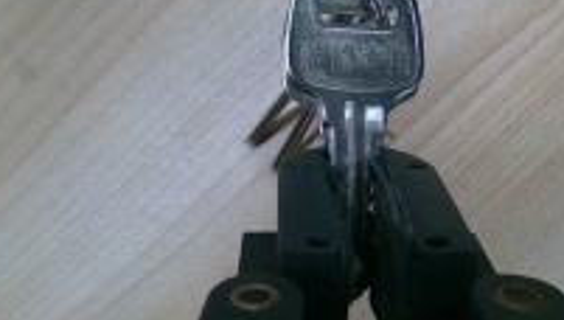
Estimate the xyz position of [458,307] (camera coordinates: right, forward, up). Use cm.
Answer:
(2.3, 7.8, -1.9)

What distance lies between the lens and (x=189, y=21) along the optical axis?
0.520 ft

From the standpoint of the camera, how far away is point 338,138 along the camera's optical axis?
10.1 cm

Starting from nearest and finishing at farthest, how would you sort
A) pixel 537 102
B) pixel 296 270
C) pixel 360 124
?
1. pixel 296 270
2. pixel 360 124
3. pixel 537 102

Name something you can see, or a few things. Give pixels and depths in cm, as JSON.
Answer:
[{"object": "silver key", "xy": [354, 63], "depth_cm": 10.4}]

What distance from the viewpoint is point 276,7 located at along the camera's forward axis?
157 mm

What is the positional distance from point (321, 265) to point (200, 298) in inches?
3.25

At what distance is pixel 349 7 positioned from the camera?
0.359 ft

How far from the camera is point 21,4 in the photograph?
162 millimetres

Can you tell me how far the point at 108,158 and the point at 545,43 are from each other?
11.5 cm

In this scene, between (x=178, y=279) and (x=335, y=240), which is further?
(x=178, y=279)

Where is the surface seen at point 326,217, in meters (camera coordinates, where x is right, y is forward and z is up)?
(0.006, 0.088, -0.008)

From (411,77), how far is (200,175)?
7.0 centimetres

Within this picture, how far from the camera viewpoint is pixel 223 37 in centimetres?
15.7

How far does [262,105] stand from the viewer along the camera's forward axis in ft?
0.511

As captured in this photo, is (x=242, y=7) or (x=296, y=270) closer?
(x=296, y=270)

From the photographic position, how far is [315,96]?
0.334ft

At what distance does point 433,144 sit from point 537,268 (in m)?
0.039
